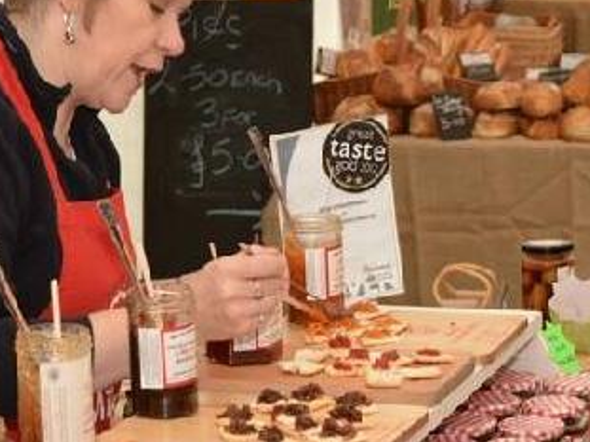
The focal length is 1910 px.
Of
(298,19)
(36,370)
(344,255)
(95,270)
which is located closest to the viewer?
(36,370)

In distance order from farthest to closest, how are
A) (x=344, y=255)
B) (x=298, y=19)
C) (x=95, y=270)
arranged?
(x=298, y=19) > (x=344, y=255) > (x=95, y=270)

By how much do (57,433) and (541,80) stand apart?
5437mm

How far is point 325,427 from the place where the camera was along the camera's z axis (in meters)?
2.33

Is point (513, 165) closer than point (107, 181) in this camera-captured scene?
No

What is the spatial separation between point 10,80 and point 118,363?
0.38 meters

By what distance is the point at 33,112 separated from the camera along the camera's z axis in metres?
2.39

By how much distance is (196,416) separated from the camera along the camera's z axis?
7.87 ft

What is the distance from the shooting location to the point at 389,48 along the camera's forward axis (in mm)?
7887

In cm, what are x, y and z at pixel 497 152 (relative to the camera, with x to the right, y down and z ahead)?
(73, -25, 691)

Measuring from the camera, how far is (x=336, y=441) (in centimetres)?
229

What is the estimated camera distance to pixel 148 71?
247cm

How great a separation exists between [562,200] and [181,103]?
146 cm

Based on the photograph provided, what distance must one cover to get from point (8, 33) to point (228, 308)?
44 cm

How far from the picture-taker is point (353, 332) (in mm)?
2824

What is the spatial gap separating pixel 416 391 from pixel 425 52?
5.41 meters

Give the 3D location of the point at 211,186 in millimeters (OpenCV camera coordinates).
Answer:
(-279, -114, 6379)

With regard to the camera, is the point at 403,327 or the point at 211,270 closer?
the point at 211,270

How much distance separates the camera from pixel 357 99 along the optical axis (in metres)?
7.07

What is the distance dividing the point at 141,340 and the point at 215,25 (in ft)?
13.5

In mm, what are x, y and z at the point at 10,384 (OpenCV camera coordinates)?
(-326, 187, 2184)

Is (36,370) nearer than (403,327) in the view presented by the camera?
Yes

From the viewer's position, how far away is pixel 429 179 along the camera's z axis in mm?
6976
